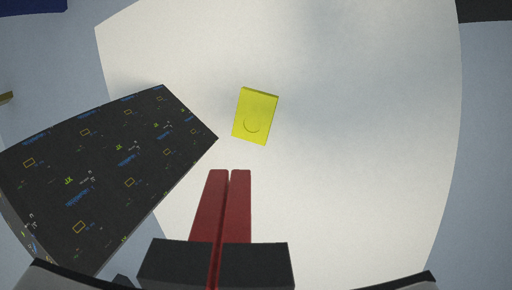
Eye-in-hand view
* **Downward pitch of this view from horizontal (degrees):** 63°
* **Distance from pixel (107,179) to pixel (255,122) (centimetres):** 18 centimeters
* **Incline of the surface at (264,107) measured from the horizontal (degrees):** 0°
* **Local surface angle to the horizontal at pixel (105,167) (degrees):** 90°
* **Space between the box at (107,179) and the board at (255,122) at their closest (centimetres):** 2 centimeters
